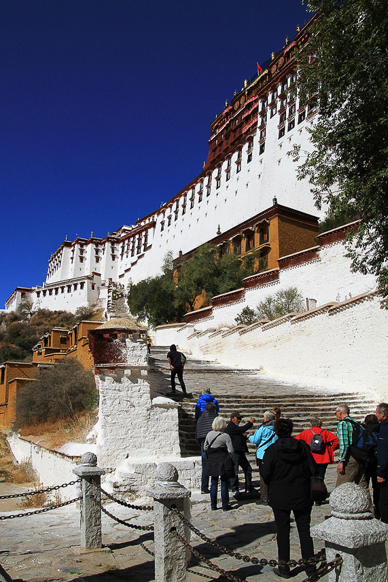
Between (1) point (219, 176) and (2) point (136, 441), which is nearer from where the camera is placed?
(2) point (136, 441)

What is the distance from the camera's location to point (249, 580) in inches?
146

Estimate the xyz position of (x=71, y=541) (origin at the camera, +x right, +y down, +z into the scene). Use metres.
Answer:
(-1.40, 2.86, 4.97)

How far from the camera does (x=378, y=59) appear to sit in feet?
26.5

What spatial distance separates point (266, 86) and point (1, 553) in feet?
147

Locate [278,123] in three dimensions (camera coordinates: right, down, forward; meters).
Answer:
(7.52, -14.97, 38.81)

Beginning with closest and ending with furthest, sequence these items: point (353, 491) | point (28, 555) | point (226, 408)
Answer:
point (353, 491), point (28, 555), point (226, 408)

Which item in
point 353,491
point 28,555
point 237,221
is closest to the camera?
point 353,491

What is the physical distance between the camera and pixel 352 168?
9703mm

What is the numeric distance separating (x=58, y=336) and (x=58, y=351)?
174 cm

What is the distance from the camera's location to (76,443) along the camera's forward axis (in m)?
7.98

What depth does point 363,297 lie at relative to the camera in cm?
1313

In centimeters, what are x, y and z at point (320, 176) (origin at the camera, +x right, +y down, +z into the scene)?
(285, -259, 980)

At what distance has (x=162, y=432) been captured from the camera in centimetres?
719

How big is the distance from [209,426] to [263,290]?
16304 mm

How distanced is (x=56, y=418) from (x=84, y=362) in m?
5.49

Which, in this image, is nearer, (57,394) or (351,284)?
(57,394)

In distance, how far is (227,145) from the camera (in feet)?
175

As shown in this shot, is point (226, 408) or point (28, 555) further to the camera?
point (226, 408)

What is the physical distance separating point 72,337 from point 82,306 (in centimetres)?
4714

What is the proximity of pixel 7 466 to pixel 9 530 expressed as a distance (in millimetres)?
8552

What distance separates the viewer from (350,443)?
502 centimetres

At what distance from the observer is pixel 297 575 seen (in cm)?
382
